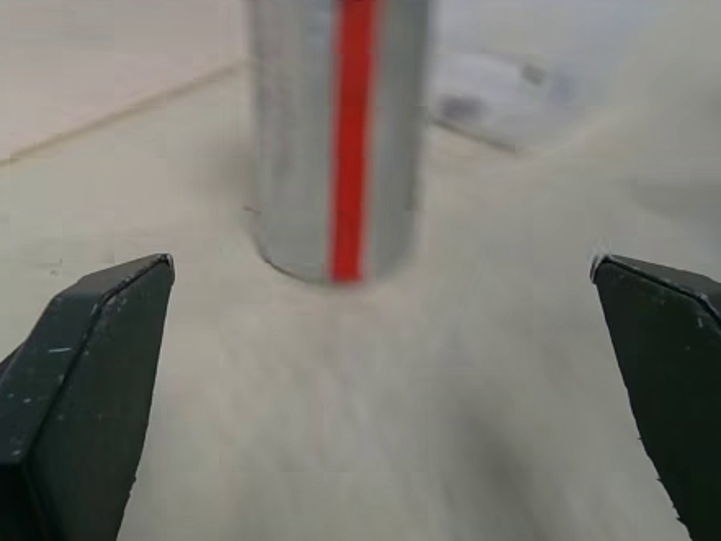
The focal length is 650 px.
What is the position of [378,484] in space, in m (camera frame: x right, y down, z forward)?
(0.004, 0.050, 0.152)

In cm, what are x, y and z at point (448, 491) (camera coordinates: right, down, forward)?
(2.0, 5.1, 15.2)

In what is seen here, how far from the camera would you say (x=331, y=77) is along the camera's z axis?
0.167m

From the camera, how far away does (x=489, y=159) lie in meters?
0.283

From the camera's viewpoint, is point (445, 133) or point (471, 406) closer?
point (471, 406)

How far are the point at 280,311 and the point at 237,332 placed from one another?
16 mm

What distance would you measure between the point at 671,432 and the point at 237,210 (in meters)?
0.185

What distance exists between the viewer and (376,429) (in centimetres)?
16.5

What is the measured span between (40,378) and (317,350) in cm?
12.6

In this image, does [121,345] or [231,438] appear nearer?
[121,345]

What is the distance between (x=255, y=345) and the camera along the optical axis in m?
0.188

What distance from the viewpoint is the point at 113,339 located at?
0.075 m

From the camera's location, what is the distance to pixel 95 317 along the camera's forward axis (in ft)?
0.238

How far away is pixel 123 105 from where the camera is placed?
0.317 metres

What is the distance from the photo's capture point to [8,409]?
61mm

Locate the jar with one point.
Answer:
[340,76]

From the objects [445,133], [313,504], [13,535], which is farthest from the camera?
[445,133]

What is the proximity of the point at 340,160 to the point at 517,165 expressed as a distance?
123mm
